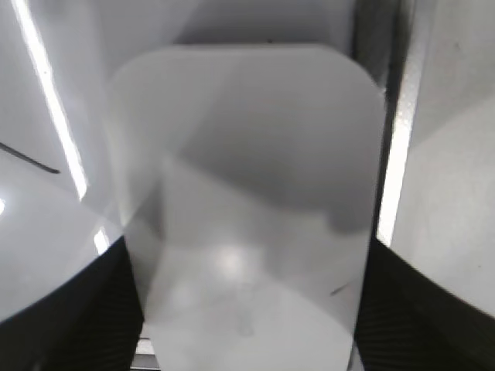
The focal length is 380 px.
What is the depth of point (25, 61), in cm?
10.7
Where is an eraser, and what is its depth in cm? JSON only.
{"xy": [247, 139], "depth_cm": 8.2}
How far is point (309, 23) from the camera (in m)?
0.099
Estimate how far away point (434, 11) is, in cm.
9.9
